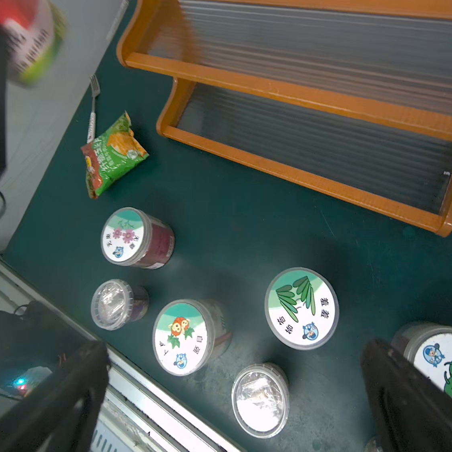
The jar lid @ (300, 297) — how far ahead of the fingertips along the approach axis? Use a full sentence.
For the fingertips to be even with the jar lid @ (300, 297), the arm must advance 6.9 in.

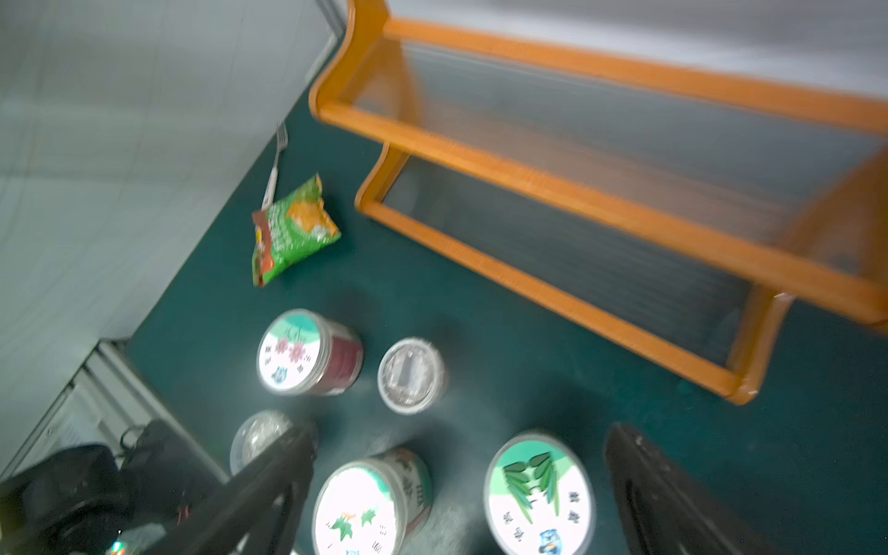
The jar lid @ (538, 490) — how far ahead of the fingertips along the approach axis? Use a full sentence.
For the fingertips to be even with the jar lid @ (538, 490), the arm must advance 3.4 in.

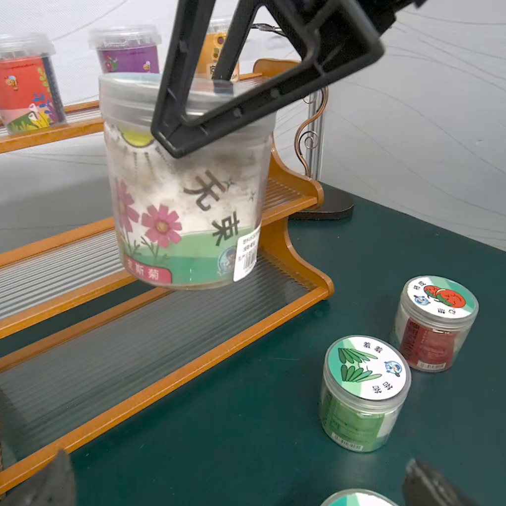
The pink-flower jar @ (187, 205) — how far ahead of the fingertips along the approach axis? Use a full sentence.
For the fingertips to be even with the pink-flower jar @ (187, 205), the arm must advance 4.1 in.

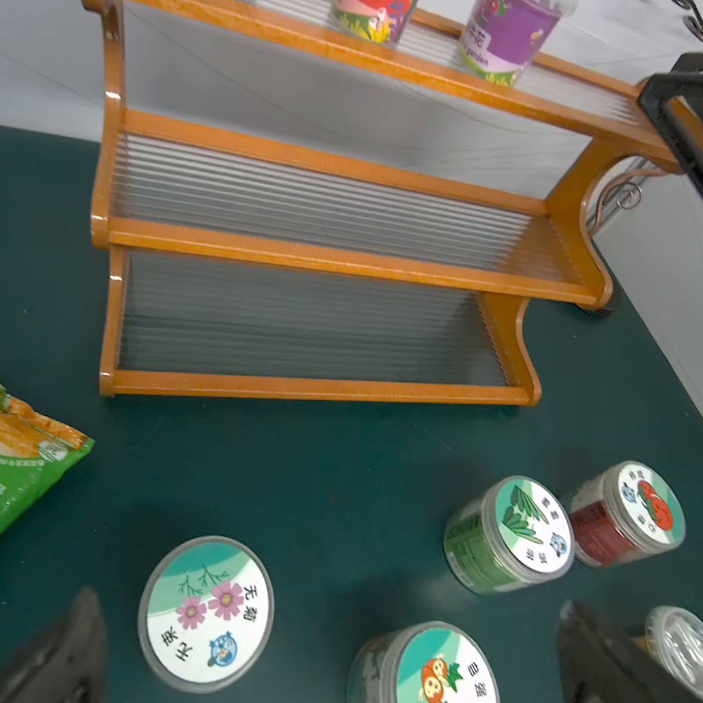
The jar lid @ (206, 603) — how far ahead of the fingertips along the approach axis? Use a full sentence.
For the fingertips to be even with the jar lid @ (206, 603), the arm must advance 5.2 in.

